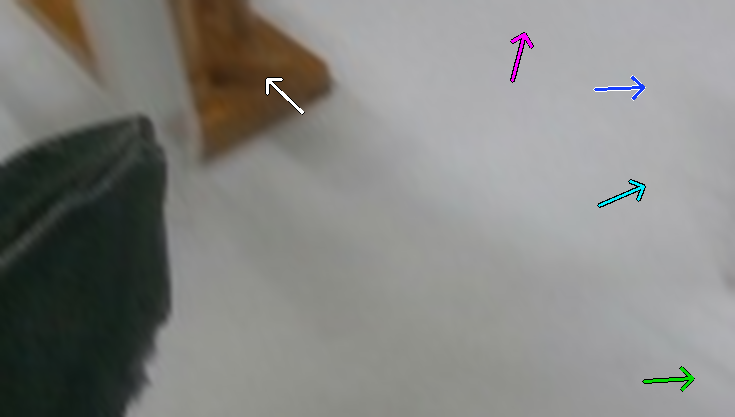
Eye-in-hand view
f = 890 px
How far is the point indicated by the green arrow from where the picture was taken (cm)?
24.9
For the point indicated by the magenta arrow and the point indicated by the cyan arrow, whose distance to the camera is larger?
point indicated by the magenta arrow
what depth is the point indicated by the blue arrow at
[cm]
34.2
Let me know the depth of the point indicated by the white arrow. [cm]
35.7
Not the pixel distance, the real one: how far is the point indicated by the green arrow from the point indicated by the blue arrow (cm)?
13.5
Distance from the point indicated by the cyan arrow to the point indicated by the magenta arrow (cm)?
10.6
